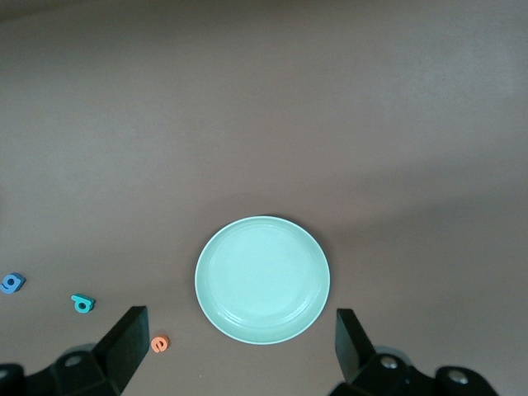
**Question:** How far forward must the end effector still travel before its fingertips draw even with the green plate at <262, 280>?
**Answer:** 31.5 centimetres

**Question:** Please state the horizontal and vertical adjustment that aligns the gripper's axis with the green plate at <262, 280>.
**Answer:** right 0.9 centimetres, down 10.1 centimetres

